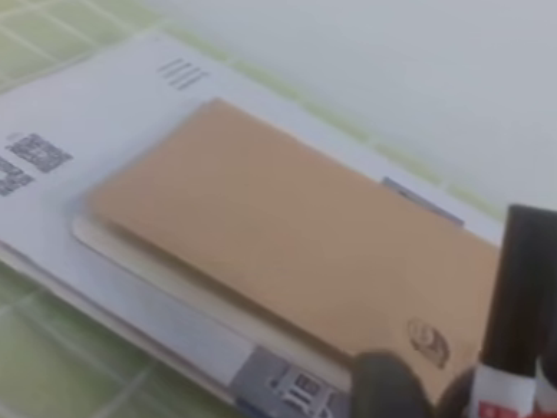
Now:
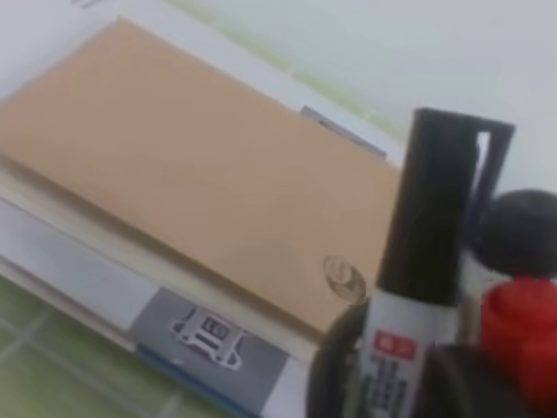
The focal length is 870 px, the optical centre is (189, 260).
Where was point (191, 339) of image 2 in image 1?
[286, 394]
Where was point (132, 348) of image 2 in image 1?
[232, 401]
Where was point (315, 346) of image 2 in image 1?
hidden
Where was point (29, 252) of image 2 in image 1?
[139, 311]
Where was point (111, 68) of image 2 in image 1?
[208, 144]
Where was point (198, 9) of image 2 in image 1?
[283, 86]
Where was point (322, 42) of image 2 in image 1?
[401, 116]
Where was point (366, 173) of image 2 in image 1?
[447, 241]
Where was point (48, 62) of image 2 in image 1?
[151, 139]
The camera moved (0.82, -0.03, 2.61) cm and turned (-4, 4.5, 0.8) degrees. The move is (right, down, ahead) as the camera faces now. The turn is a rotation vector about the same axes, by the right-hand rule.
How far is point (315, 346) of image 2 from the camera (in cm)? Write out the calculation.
Same point in image 1: hidden, so can't triangulate
Estimated depth ≈ 26.3 cm
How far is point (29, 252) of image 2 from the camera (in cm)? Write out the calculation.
Same point in image 1: (139, 311)
Lens distortion: small
Without the rotation = (139, 311) rotated by (4, -4.5, -0.8) degrees = (70, 252)
Disparity in x = 70 − 29 = 41 px
Pixels from centre = 70 − 189 = -119 px
Depth = (focal length × move right − pixels from centre × move ahead) / disparity = (870 × 0.82 − (-119) × 2.61) / 41 = (713.4 − (-310.59)) / 41 = 1023.99 / 41 = 25.0 cm
